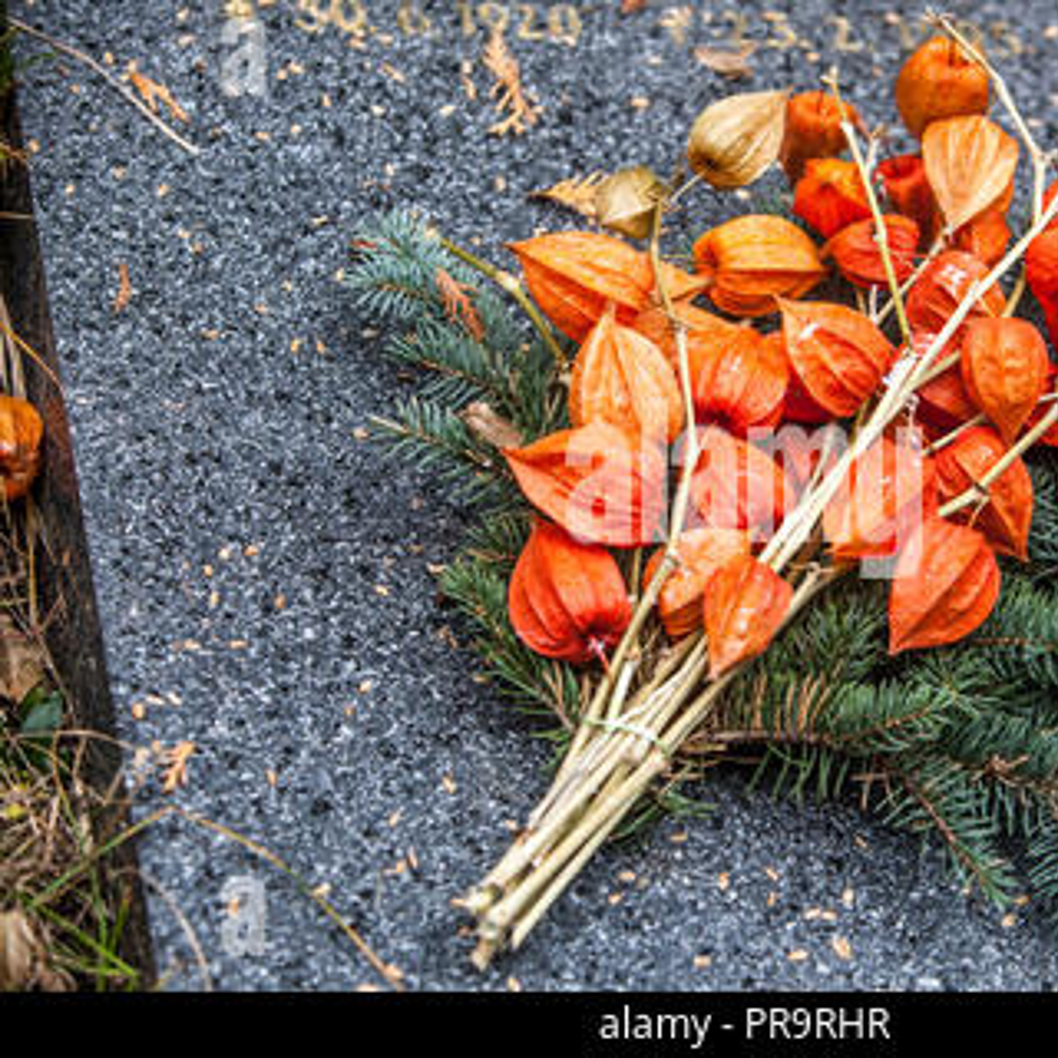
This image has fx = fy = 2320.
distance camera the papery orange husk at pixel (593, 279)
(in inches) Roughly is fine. 30 in
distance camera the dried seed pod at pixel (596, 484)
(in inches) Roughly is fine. 28 in
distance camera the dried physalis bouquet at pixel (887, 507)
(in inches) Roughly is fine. 29 in
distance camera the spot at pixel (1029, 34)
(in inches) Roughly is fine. 38 in
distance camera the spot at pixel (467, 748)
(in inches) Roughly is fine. 30 in
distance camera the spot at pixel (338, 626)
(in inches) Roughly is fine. 30 in
